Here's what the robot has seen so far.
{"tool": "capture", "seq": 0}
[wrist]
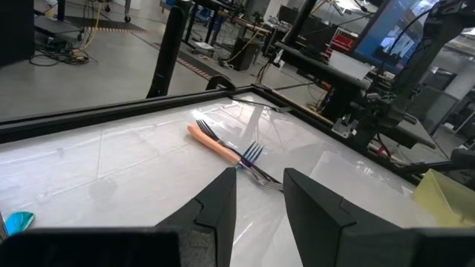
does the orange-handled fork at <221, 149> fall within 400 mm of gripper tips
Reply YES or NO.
YES
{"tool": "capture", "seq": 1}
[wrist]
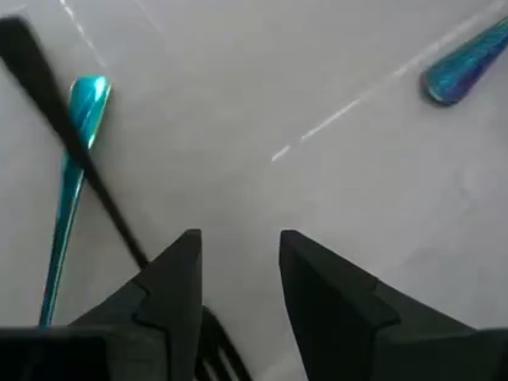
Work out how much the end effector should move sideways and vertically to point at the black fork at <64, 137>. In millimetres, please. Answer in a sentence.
Adjust 74 mm left and 13 mm up.
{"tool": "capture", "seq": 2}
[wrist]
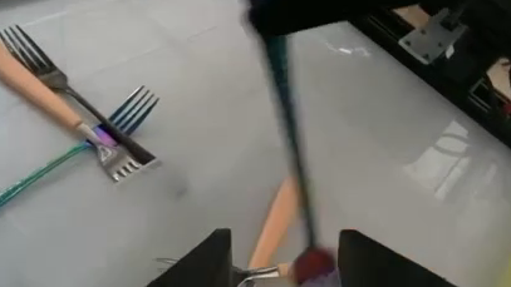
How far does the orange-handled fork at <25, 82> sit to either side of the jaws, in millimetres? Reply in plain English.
196 mm left to line up with the orange-handled fork at <25, 82>.
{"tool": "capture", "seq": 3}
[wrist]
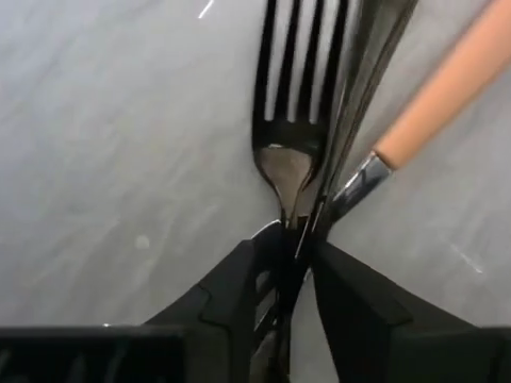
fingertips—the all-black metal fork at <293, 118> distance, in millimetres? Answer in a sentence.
I estimate 42 mm.
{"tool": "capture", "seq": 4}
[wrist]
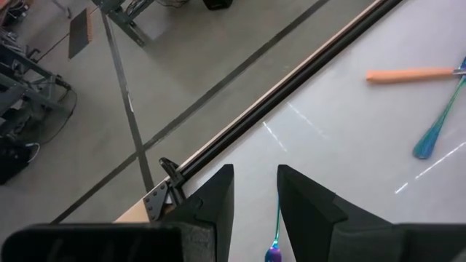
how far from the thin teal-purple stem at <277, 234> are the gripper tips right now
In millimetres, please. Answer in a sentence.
Distance is 276 mm.
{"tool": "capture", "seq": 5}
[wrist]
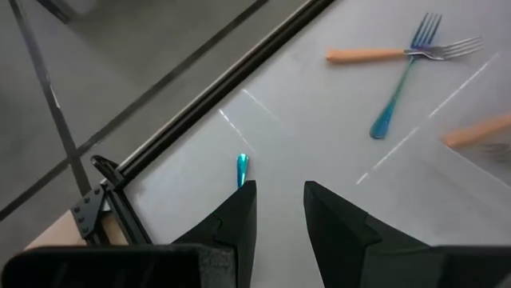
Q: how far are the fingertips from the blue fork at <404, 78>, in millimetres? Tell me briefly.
roughly 342 mm
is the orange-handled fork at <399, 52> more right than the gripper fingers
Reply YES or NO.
YES
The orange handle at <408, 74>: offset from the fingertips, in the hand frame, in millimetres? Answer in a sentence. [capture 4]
259 mm right, 17 mm up and 278 mm forward to get there.
